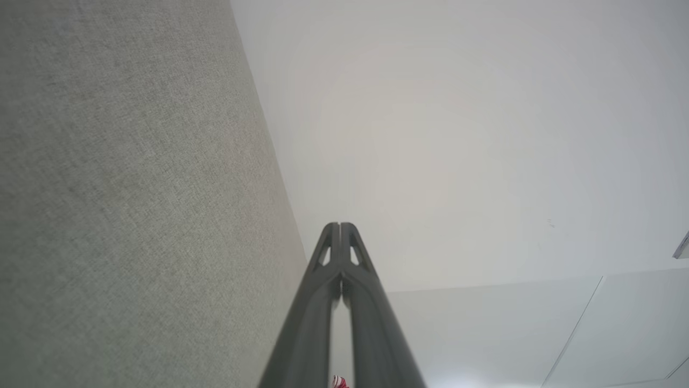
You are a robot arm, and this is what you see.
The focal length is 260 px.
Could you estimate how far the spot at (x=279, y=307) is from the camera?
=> 28.5 cm
